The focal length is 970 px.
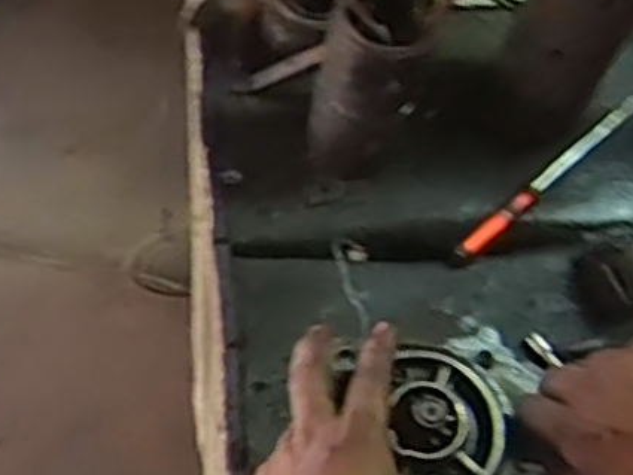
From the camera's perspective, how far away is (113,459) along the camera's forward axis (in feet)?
5.100

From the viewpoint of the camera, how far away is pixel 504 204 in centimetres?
85.4

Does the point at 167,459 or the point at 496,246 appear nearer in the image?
the point at 496,246

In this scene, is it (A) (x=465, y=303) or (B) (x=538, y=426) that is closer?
(B) (x=538, y=426)

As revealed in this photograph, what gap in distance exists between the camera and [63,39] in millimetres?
1794

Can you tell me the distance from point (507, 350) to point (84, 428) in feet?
3.165

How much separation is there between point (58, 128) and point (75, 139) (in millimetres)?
35

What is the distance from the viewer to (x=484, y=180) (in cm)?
85.2

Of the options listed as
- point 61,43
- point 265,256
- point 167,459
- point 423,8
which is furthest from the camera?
point 61,43

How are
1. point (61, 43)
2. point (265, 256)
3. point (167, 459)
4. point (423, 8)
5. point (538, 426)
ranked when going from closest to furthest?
point (538, 426) < point (423, 8) < point (265, 256) < point (167, 459) < point (61, 43)

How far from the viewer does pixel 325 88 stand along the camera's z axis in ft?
2.570

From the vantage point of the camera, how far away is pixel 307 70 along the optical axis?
85.4cm

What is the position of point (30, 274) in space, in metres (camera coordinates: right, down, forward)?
(-0.487, 0.063, 1.651)

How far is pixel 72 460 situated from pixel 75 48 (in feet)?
2.450

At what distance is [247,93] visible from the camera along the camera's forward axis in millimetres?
878

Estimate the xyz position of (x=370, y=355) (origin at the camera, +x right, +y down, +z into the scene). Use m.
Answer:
(0.031, 0.067, 0.553)

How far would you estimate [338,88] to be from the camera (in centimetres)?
76.5

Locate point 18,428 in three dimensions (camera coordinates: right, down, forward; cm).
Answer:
(-48.6, 31.1, 157.7)

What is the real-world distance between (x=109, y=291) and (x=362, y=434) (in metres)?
1.190

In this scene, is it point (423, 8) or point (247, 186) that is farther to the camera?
point (247, 186)

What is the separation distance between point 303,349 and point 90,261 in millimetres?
1137

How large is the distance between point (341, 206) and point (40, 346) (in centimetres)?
94.0

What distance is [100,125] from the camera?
71.26 inches
